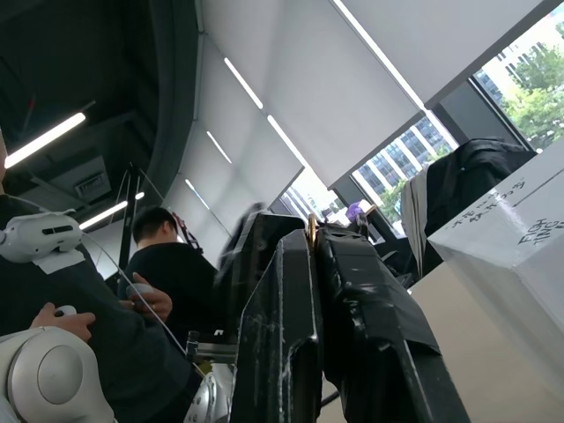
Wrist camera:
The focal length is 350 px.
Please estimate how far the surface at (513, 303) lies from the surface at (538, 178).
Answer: Roughly 0.098 m.
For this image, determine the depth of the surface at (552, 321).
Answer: Roughly 0.151 m.
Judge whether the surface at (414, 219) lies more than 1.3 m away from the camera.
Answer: Nope.
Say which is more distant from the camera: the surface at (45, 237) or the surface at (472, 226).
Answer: The surface at (45, 237).
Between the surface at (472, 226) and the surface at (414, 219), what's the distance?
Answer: Roughly 0.719 m.
